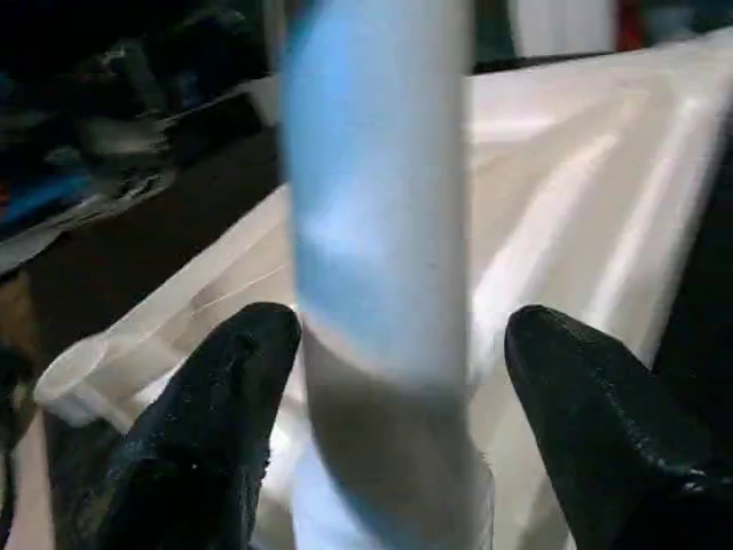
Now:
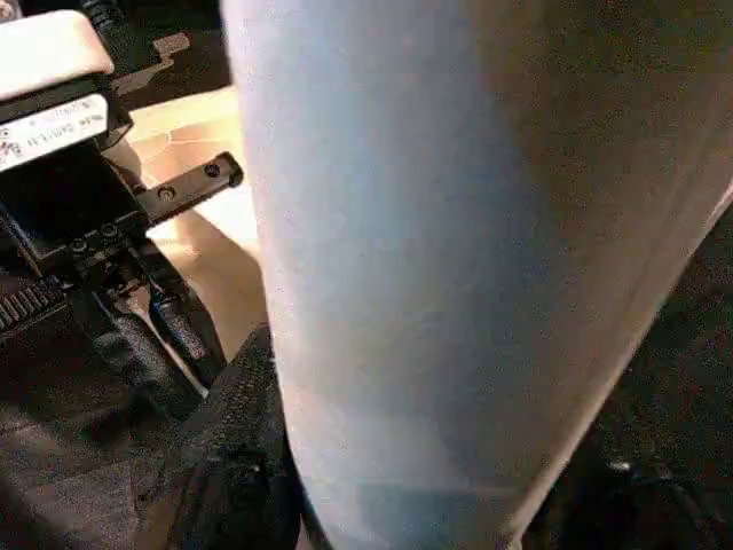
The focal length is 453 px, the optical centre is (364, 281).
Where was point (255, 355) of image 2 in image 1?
on the gripper
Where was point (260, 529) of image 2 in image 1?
on the gripper
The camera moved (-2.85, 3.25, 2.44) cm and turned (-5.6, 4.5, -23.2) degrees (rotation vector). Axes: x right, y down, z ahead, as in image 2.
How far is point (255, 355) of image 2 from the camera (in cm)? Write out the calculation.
In image 1: it moves with the camera, so can't triangulate
Estimated depth ≈ 8.7 cm
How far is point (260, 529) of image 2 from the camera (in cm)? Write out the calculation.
In image 1: it moves with the camera, so can't triangulate
Estimated depth ≈ 6.7 cm
